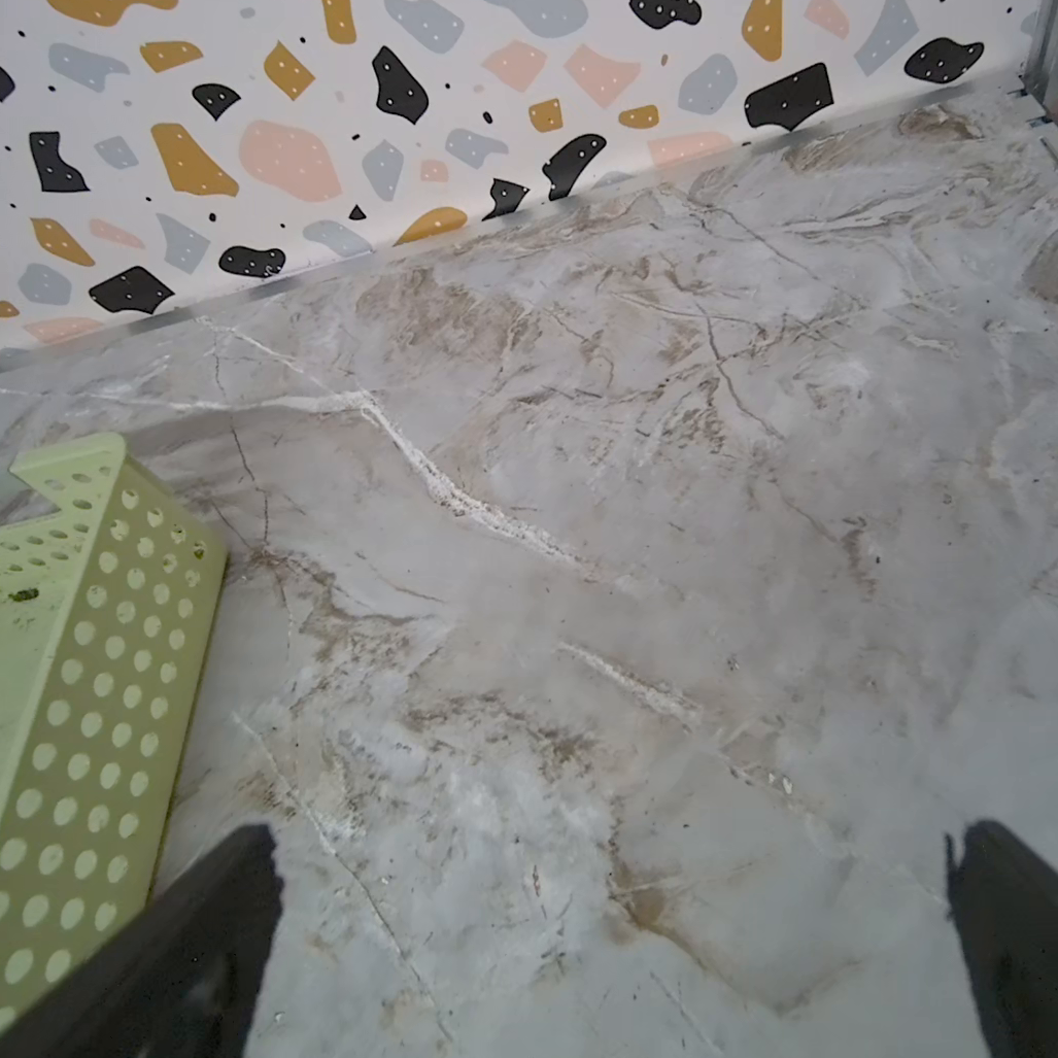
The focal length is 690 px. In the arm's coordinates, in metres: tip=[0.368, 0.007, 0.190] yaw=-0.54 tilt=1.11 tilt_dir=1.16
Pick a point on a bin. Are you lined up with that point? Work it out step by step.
Bin: pixel (72, 709)
Where the gripper would land if lowered vertically: (748, 950)
Offset right in the image ~ -0.244 m
Offset up in the image ~ 0.069 m
Image right, in the arm's axes = (cos(yaw), sin(yaw)) = (cos(-0.54), sin(-0.54)) = (0.858, -0.514)
Image up, in the arm's axes = (-sin(yaw), cos(yaw)) = (0.514, 0.858)
Move = offset right * image right + offset up * image up = -0.244 * (0.858, -0.514) + 0.069 * (0.514, 0.858) = (-0.174, 0.185) m
Goal = tip + move = (0.368, 0.007) + (-0.174, 0.185) = (0.194, 0.192) m
Length of the move = sqrt((-0.174)**2 + 0.185**2) = 0.254 m
Lined up (within 0.02 m)? 0.254 >= 0.02, so no
